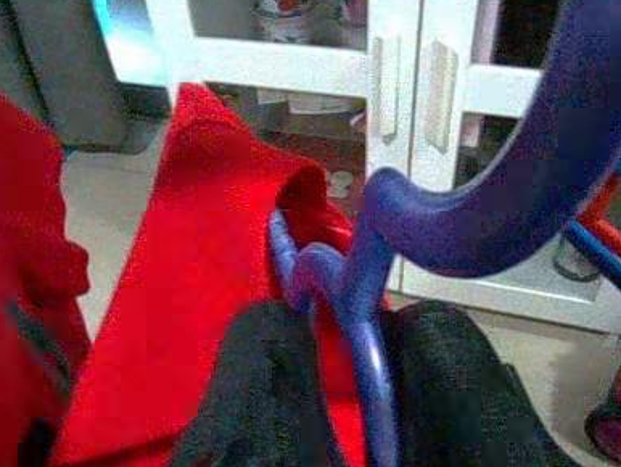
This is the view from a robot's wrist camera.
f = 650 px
In this image, the depth of the surface at (456, 28) is roughly 79.8cm.
In this image, the depth of the surface at (493, 458) is roughly 6.2cm.
In this image, the depth of the surface at (460, 268) is roughly 6.3cm.
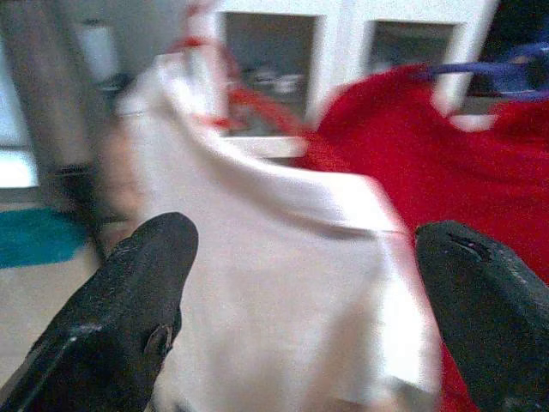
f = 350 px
In this image, the depth of the surface at (496, 243) is roughly 7.8cm.
In this image, the depth of the surface at (70, 320) is roughly 5.9cm.
In this image, the depth of the surface at (91, 281) is roughly 6.8cm.
